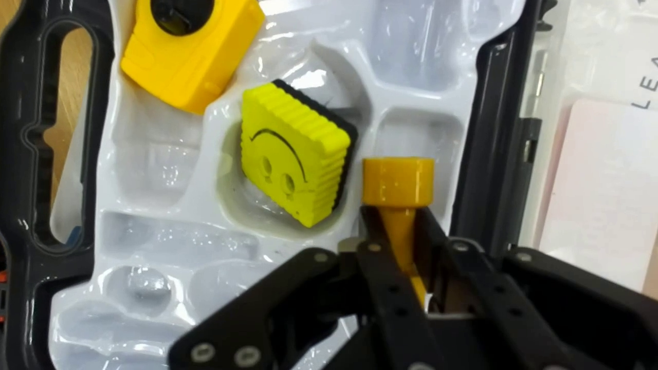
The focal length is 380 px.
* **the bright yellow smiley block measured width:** 5.2 centimeters
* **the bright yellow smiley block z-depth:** 15.3 centimeters
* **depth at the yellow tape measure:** 16.3 centimeters
